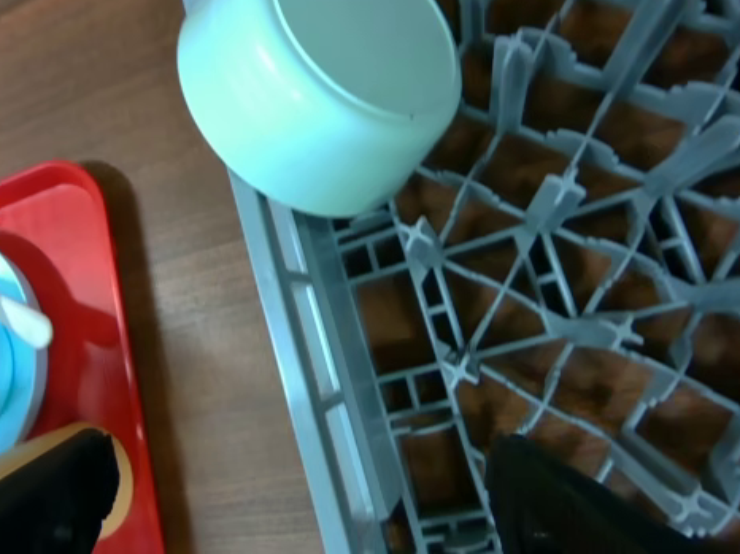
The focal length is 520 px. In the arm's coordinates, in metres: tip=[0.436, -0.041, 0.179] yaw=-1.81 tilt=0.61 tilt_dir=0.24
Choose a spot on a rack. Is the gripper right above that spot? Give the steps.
Rack: pixel (561, 300)
Spot straight below the gripper: (407, 372)
Gap right in the picture: about 0.072 m
Gap up in the picture: about 0.035 m
Picture right, in the arm's axes = (cos(yaw), sin(yaw)) = (cos(-1.81), sin(-1.81)) = (-0.237, -0.972)
Picture up, in the arm's axes = (-sin(yaw), cos(yaw)) = (0.972, -0.237)
Move = gap right * picture right + gap up * picture up = 0.072 * (-0.237, -0.972) + 0.035 * (0.972, -0.237) = (0.017, -0.078) m
Target = tip + move = (0.436, -0.041) + (0.017, -0.078) = (0.453, -0.119) m
Length of the move = sqrt(0.017^2 + (-0.078)^2) = 0.080 m
Lined up (within 0.02 m)? 0.080 >= 0.02, so no
